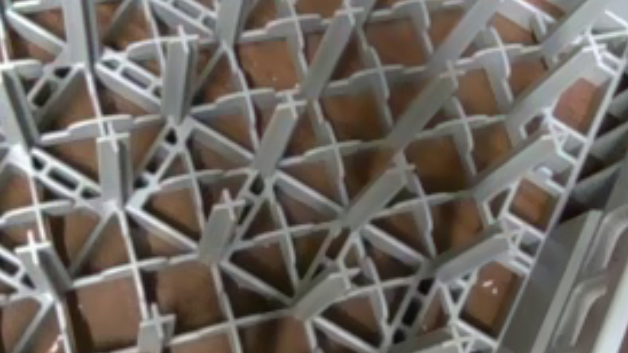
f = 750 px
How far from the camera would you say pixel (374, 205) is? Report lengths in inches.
Approx. 14.5 in.
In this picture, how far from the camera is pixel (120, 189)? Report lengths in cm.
Approx. 33.4 cm.
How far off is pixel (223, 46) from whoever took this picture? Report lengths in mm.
Approx. 402 mm.
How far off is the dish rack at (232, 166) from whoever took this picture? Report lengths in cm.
Approx. 38.6 cm.
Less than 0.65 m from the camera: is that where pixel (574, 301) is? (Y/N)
Y.
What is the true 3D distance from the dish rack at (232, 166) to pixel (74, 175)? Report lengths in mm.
Approx. 79 mm.
